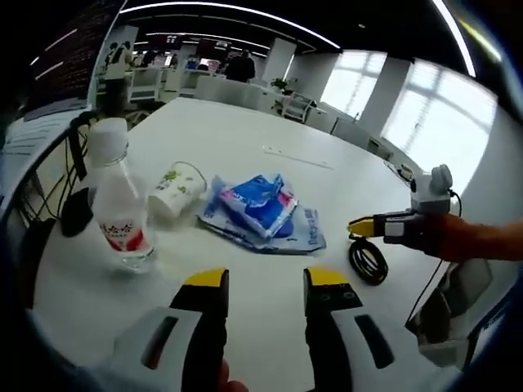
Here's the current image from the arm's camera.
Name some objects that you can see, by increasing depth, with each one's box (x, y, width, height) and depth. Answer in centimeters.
- white paper cup: [149, 162, 58, 58]; 22.5 cm
- blue plastic packet: [219, 175, 79, 63]; 27.5 cm
- blue plastic packet: [197, 176, 129, 79]; 29.2 cm
- black coiled cable: [348, 234, 41, 52]; 29.7 cm
- office chair: [127, 68, 35, 35]; 167.7 cm
- office chair: [178, 69, 34, 29]; 173.9 cm
- office chair: [282, 92, 32, 31]; 308.1 cm
- green potted plant: [270, 100, 14, 15]; 311.5 cm
- green potted plant: [270, 78, 18, 14]; 312.9 cm

